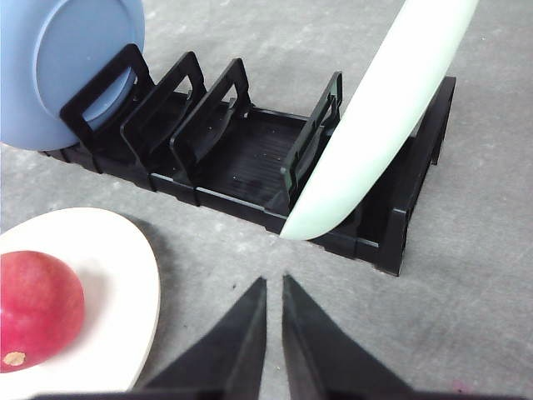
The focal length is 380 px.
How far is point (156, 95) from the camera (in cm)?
31.7
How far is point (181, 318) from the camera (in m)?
0.279
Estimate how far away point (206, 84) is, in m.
0.437
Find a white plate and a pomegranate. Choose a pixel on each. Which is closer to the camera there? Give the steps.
White plate: pixel (102, 246), depth ≈ 32.4 cm
Pomegranate: pixel (42, 306), depth ≈ 23.8 cm
Depths: 23.8 < 32.4
Closer: pomegranate
